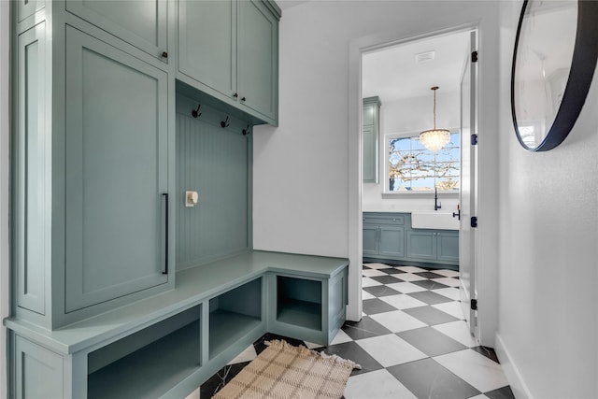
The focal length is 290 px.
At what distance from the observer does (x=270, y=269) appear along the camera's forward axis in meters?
2.10

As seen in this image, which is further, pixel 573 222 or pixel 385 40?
pixel 385 40

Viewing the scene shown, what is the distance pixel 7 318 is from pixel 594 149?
2135mm

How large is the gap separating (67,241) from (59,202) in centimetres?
15

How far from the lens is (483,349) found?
1914 millimetres

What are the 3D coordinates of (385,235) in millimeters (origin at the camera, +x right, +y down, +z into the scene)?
(1310, 552, 4434)

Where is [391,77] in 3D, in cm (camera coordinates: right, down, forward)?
(131, -172, 412)

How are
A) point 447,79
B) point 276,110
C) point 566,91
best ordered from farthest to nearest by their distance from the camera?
point 447,79, point 276,110, point 566,91

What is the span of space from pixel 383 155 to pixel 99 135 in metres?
4.56

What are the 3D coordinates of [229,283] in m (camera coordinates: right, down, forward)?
(-0.41, 0.49, 1.71)

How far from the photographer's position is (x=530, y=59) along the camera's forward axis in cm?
120

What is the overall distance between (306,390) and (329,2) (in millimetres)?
2784

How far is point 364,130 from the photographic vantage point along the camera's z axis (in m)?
4.94

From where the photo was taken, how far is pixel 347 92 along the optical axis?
2.34 metres

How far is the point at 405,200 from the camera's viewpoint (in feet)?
16.2

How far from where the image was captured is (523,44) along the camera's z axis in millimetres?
1295

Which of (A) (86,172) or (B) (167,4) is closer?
(A) (86,172)

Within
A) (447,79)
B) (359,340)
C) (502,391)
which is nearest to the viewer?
(502,391)

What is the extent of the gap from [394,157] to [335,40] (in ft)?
10.1

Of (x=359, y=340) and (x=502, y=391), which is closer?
(x=502, y=391)

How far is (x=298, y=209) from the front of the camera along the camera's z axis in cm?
254

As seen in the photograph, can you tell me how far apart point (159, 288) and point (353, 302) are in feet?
4.81

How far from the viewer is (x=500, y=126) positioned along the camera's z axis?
188 centimetres
